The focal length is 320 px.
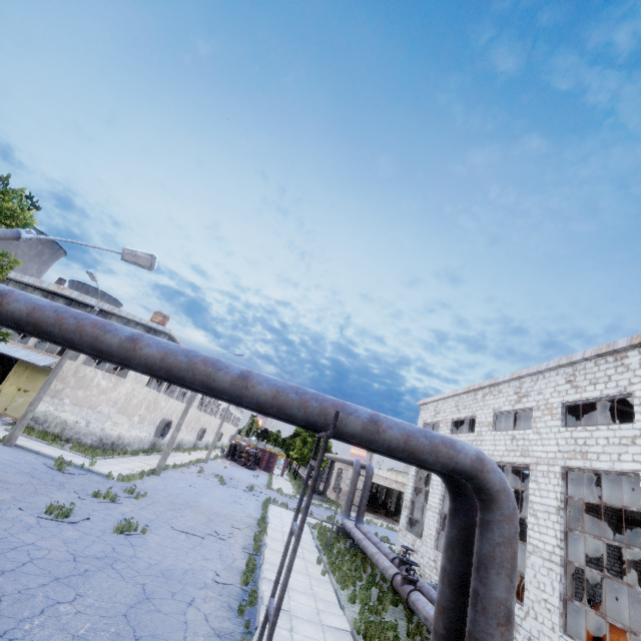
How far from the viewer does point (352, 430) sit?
16.7ft

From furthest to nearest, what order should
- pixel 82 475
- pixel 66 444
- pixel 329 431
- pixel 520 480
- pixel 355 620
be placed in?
pixel 520 480, pixel 66 444, pixel 82 475, pixel 355 620, pixel 329 431

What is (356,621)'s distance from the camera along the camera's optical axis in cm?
1002

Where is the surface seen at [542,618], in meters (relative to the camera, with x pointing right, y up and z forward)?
(7.70, -10.34, 11.12)

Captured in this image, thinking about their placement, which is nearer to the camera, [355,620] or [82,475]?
[355,620]

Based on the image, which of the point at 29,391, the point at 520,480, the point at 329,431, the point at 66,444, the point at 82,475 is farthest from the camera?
the point at 520,480

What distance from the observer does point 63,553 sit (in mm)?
8906

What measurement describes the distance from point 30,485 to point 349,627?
43.8ft

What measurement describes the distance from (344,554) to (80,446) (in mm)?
18223

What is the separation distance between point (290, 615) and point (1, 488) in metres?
11.4

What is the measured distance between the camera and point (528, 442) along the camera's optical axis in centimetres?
1440

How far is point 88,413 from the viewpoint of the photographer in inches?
950

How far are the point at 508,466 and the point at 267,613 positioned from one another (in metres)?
15.5

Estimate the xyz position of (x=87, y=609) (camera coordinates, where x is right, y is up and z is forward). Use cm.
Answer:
(-511, -635, 704)

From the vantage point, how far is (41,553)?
28.1ft

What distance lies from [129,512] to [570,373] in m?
19.6

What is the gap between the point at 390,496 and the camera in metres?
56.1

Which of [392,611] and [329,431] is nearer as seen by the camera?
[329,431]

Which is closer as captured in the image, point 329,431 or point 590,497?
point 329,431

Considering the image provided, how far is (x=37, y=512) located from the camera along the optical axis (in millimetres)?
10852

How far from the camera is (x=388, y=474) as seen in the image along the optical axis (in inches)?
1662

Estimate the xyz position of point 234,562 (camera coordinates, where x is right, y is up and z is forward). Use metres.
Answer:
(-3.27, -9.24, 12.24)

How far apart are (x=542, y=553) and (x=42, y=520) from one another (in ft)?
57.4
